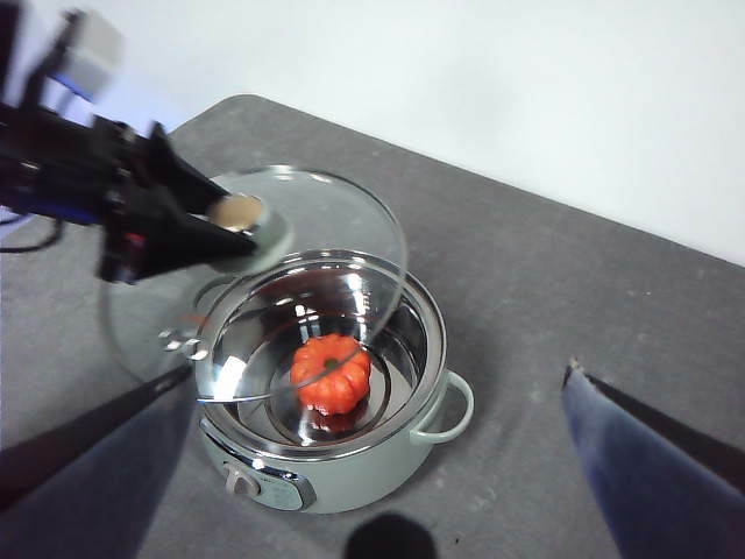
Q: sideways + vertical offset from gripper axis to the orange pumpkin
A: 1.8in left / 8.5in down
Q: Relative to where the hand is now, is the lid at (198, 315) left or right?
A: Left
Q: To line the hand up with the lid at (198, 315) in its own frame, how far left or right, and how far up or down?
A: 7.1in left / 5.9in down
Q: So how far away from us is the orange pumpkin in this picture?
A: Around 20.1in
